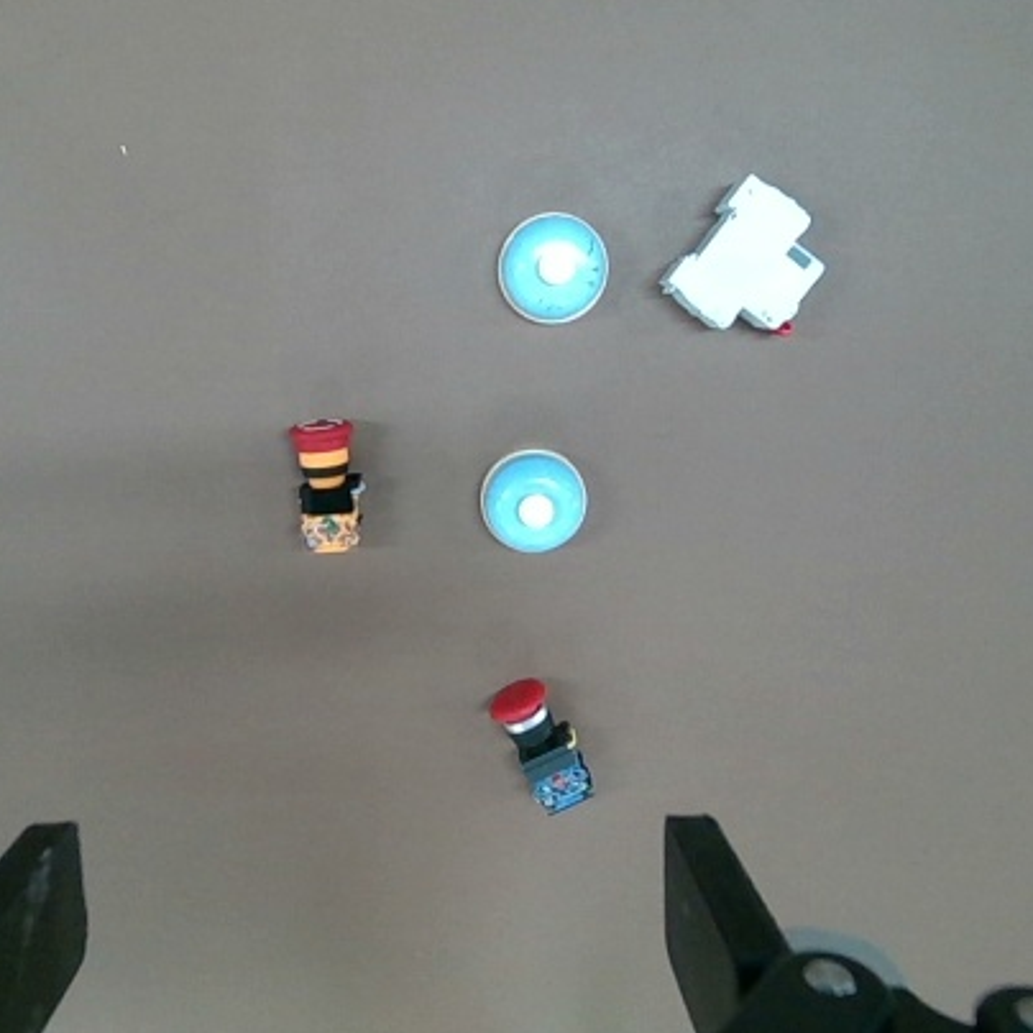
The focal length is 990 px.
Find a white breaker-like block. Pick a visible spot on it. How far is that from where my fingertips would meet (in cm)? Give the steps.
Where the fingertips would meet: pixel (372, 837), depth: about 16.4 cm
White breaker-like block: pixel (747, 269), depth: about 55.2 cm
Forward = object depth - fingertip depth = 55.2 - 16.4 = 38.8 cm
Right of the fingertips: about 18.4 cm
Down from the fingertips: about -17.6 cm
Distance = sqrt(forward^2 + right^2 + down^2) = sqrt(38.8^2 + 18.4^2 + (-17.6)^2) = 46.4 cm
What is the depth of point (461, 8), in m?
0.568
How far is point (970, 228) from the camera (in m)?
0.574
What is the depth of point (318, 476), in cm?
59.0
